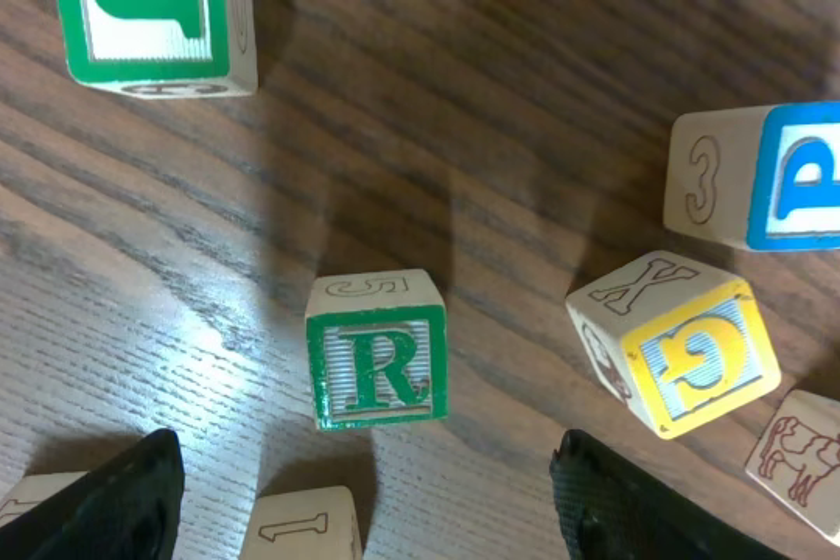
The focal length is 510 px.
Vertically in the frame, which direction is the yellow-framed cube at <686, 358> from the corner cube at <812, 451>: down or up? up
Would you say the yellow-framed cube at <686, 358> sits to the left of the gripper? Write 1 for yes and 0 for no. 0
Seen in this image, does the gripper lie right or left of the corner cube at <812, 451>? left
